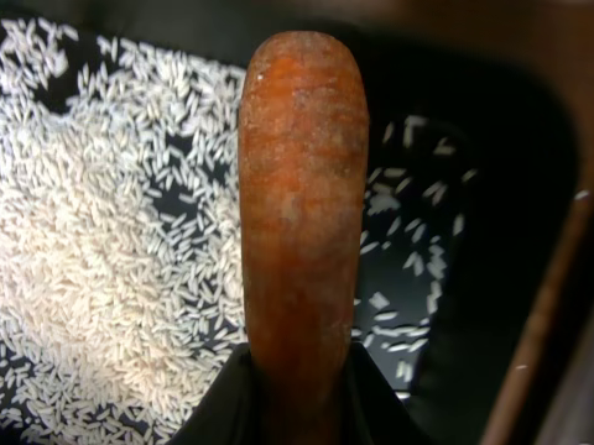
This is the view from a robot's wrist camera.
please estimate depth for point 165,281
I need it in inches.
Approximately 5.9 in.

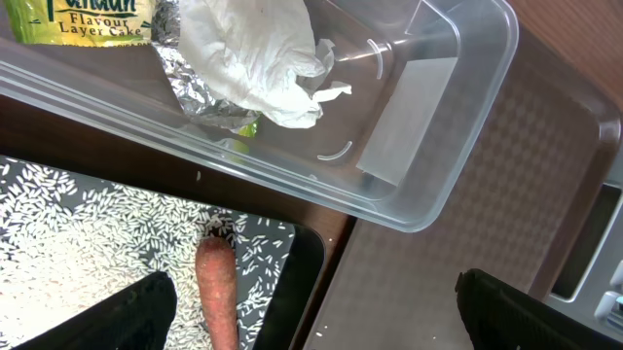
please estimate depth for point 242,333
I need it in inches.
Approximately 10.3 in.

